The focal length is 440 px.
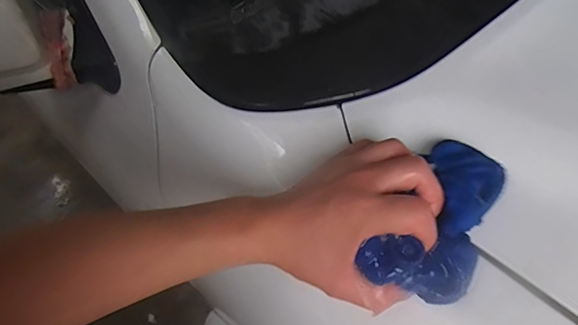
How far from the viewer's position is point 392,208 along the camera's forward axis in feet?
0.964

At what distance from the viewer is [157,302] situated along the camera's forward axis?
1.592 meters

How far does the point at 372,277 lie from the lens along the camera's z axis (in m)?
0.307

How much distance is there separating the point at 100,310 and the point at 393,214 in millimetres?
211

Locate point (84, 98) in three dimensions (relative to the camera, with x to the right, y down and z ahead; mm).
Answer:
(-291, -91, 631)

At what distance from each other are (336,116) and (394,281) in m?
0.161

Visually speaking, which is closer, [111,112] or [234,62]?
[234,62]

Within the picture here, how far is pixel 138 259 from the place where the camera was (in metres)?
0.309

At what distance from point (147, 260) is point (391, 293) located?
169 mm

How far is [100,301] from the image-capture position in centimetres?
30.9

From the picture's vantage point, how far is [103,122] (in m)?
0.596

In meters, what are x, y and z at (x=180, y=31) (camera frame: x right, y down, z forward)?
(-0.118, -0.142, 0.476)

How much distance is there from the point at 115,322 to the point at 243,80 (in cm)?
137.3

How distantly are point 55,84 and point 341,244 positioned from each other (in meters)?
0.418

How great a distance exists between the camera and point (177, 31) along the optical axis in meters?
0.473

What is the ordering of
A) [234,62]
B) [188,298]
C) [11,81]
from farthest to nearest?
[188,298], [11,81], [234,62]

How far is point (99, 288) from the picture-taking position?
0.997 feet

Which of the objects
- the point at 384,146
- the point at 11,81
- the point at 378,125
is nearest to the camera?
the point at 384,146

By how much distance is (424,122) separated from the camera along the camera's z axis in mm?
413

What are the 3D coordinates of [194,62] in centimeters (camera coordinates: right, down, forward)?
(-10.2, -10.8, 47.4)

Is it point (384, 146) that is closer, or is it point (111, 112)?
point (384, 146)

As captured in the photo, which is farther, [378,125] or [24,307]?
[378,125]

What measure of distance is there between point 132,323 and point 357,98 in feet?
4.689
